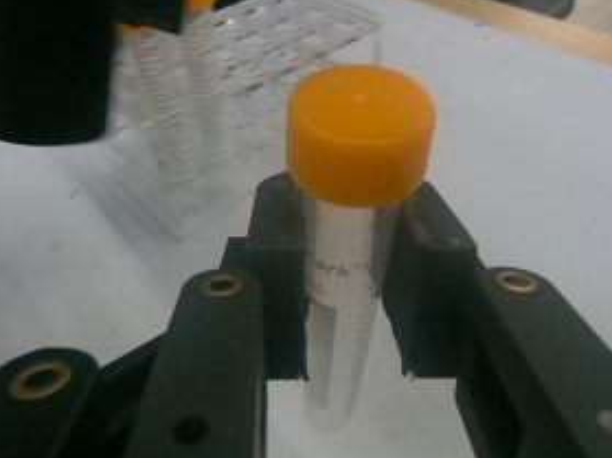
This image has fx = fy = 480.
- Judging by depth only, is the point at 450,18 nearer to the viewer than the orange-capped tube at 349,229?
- No
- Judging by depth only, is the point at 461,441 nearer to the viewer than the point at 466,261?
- No
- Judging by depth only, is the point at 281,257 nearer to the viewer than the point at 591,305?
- Yes
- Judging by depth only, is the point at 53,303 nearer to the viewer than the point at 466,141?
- Yes
